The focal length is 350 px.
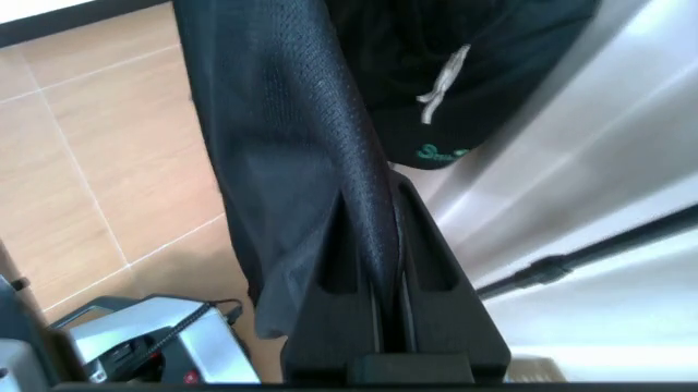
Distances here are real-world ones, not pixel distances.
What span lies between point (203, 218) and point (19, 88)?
79.2cm

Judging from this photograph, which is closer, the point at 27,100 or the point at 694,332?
the point at 694,332

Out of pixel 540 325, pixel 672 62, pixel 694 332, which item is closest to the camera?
pixel 672 62

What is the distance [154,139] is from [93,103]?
25.6cm

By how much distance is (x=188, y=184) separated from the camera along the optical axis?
3.847ft

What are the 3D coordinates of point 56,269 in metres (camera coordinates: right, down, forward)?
(-0.844, 0.209, 1.002)

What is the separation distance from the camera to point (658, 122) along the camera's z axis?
0.47 m

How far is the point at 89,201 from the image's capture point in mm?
1089

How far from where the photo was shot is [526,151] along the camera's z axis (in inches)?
24.51

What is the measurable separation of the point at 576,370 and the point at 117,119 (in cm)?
161.0

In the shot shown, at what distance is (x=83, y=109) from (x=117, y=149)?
204 mm

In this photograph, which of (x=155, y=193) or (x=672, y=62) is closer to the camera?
(x=672, y=62)

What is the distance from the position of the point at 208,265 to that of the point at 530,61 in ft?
3.28

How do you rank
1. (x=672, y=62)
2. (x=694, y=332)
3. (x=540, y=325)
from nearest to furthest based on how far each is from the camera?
(x=672, y=62)
(x=694, y=332)
(x=540, y=325)

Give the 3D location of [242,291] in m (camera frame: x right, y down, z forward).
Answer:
(-0.322, 0.290, 1.081)

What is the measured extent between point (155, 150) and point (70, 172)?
25.9 cm

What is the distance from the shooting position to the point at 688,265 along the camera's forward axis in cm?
52.8

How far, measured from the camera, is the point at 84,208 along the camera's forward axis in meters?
1.08

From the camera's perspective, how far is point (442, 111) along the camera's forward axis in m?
0.55

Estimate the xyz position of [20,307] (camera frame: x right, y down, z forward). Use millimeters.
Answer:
(-292, 98, 309)

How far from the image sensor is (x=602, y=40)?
1.377 feet

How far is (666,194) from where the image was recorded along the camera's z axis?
1.547 ft

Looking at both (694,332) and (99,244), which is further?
(99,244)
